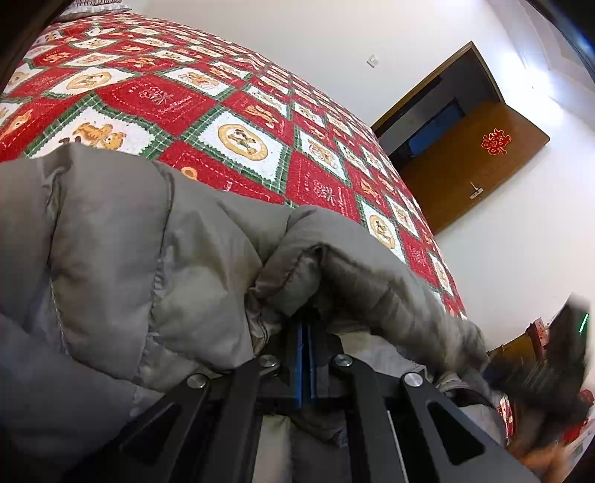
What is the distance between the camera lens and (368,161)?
1.435 ft

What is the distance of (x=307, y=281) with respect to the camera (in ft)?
0.324

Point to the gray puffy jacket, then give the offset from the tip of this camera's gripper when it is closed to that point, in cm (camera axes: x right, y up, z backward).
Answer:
(148, 237), offset (-5.5, 4.1, 5.9)

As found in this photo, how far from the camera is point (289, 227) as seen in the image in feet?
0.380

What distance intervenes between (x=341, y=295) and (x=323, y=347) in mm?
27

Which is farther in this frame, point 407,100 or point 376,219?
point 407,100

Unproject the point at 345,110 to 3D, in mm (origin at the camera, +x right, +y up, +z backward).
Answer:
(187, 582, -776)

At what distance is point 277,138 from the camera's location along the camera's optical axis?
213mm

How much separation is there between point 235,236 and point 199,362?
55 mm

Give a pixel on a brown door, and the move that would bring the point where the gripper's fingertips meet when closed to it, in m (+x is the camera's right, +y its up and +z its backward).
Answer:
(479, 167), offset (1.601, 0.812, -1.311)

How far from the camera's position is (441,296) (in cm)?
29.6

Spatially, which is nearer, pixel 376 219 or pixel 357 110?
pixel 376 219

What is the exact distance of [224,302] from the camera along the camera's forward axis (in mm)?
84

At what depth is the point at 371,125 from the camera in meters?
1.711

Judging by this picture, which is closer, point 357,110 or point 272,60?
point 272,60

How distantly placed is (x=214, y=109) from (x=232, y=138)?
1.92 inches

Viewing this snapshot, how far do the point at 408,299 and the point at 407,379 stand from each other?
0.157 ft

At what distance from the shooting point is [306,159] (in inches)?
8.87

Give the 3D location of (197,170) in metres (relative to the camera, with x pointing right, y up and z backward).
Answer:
(-0.061, 0.050, -0.120)
